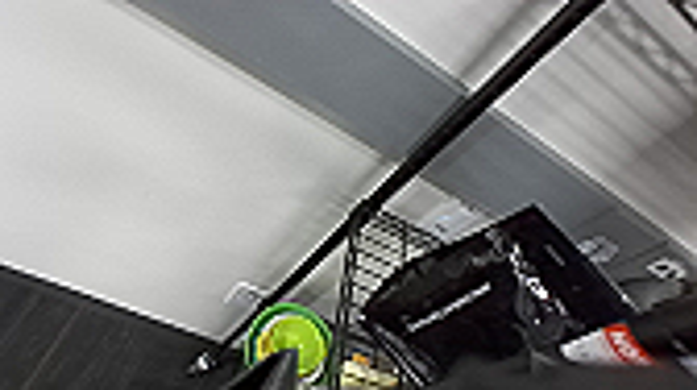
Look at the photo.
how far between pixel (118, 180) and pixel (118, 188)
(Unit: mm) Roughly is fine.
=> About 24mm.
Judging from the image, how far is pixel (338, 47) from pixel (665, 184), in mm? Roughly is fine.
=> Just about 555mm.
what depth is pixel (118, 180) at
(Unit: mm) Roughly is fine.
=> Maybe 717mm.
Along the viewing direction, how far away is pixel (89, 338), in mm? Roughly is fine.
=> 1121mm, roughly.
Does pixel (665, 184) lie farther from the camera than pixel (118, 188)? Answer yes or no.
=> No
